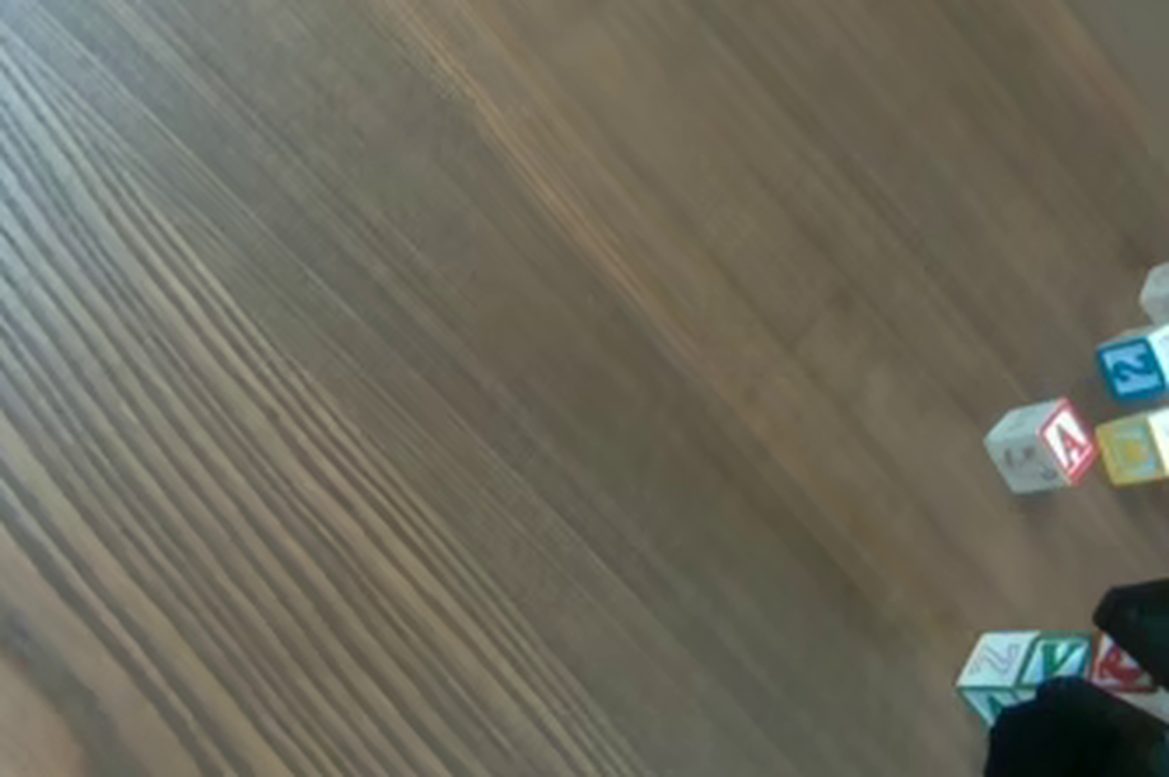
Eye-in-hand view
<question>Set the gripper width for the Z-marked cube near <1041, 439>: how wide is it (centimeters)?</question>
<answer>Roughly 4.0 cm.</answer>
